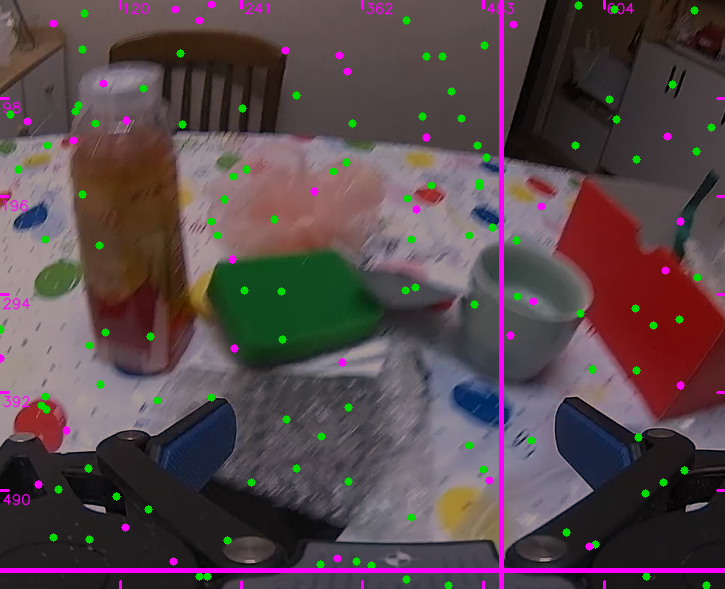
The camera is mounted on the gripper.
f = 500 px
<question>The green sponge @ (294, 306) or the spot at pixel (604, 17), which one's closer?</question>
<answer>the green sponge @ (294, 306)</answer>
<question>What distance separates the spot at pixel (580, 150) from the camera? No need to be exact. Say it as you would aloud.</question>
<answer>two thousand six hundred eighty-nine millimetres</answer>
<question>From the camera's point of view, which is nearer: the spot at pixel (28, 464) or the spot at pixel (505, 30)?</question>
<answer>the spot at pixel (28, 464)</answer>
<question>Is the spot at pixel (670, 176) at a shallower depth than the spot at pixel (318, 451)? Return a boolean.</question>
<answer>false</answer>
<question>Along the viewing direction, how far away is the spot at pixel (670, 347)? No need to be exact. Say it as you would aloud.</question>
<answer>three hundred twenty-two millimetres</answer>
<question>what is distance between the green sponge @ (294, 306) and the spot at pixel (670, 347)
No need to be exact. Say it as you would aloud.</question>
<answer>two hundred seventy-four millimetres</answer>
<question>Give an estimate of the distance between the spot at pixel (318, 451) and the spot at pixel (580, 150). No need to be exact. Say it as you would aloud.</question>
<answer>two thousand nine hundred sixteen millimetres</answer>
